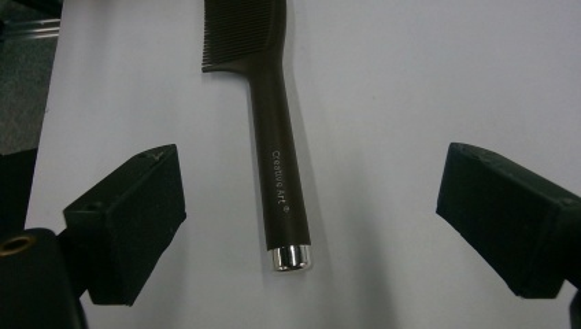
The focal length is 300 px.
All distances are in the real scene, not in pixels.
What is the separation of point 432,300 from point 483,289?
2.4cm

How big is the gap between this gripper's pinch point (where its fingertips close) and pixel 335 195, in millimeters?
37

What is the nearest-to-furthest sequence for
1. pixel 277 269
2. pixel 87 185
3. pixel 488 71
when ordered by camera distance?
pixel 277 269
pixel 87 185
pixel 488 71

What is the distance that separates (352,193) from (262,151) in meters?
0.049

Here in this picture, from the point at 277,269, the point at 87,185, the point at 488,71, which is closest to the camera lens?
the point at 277,269

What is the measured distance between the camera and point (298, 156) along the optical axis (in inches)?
6.00

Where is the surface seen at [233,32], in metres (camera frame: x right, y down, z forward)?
(-0.032, -0.076, 0.170)

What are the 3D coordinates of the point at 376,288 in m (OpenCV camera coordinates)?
(0.038, 0.055, 0.131)

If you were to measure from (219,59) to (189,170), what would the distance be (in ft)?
0.212

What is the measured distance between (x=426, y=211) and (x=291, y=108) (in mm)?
86

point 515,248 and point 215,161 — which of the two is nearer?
point 515,248

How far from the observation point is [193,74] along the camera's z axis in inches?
6.71

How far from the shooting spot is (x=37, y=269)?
53 mm

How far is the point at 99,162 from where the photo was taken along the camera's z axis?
0.153m

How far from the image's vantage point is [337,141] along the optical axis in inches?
6.11

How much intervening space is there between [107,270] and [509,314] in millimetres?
154

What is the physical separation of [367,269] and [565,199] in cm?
8.6

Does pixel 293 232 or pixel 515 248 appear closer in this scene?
pixel 515 248

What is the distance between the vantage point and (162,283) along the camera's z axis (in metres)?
0.133

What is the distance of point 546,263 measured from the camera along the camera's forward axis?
6.5 centimetres

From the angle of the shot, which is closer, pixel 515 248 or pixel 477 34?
pixel 515 248

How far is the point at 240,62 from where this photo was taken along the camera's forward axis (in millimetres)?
162

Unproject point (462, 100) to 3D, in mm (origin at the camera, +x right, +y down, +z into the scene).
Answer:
(95, -35, 164)

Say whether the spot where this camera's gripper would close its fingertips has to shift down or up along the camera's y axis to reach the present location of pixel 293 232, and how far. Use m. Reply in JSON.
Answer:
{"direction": "down", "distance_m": 0.022}

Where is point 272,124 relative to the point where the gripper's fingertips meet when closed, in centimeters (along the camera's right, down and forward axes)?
(-1.8, -2.6, 3.3)

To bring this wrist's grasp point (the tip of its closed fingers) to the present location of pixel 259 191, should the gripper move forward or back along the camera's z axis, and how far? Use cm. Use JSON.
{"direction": "forward", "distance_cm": 3.4}

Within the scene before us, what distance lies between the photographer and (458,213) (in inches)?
3.54
